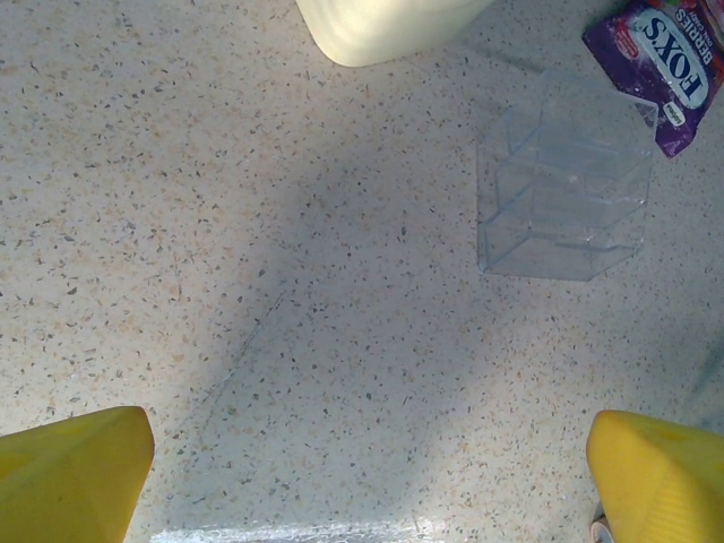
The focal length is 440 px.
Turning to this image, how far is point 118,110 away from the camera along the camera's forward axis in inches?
8.96

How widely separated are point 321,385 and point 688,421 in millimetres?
330

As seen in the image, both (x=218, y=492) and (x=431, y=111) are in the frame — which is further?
(x=431, y=111)

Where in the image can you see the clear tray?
[565,192]

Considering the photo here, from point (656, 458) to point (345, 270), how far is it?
0.206m

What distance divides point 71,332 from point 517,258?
0.277 metres

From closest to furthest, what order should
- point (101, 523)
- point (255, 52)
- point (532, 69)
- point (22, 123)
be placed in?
1. point (101, 523)
2. point (22, 123)
3. point (255, 52)
4. point (532, 69)

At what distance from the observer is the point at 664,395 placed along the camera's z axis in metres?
0.365

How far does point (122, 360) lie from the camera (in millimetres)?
217

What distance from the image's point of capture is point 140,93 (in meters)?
0.233

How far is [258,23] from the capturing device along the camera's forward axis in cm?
26.2

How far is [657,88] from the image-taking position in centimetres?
37.6

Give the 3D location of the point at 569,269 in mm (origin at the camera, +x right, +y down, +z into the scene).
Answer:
(158, -1, 334)

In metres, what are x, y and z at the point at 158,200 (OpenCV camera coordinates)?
(-0.107, -0.037, 0.231)

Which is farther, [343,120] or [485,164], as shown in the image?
[485,164]

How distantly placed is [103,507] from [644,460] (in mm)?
96

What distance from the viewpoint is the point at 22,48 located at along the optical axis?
8.43 inches

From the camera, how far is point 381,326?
27.3 centimetres
